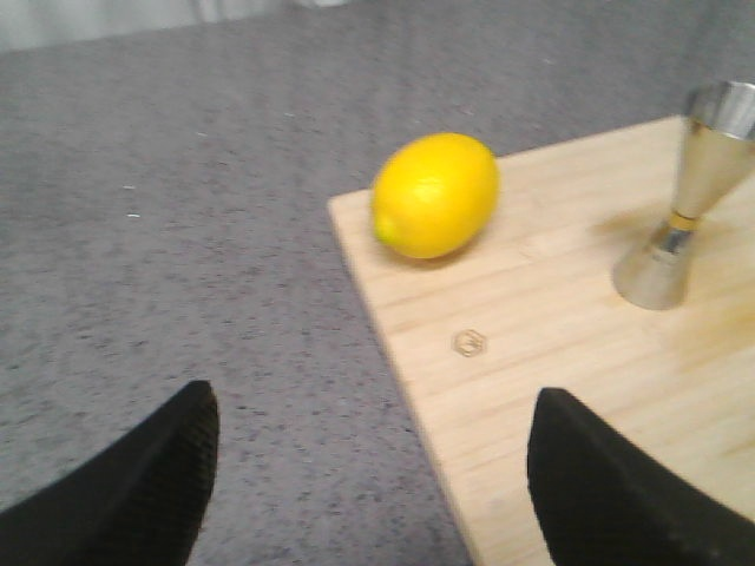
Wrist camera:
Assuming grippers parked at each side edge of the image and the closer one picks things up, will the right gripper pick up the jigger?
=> Yes
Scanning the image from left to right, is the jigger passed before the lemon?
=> No
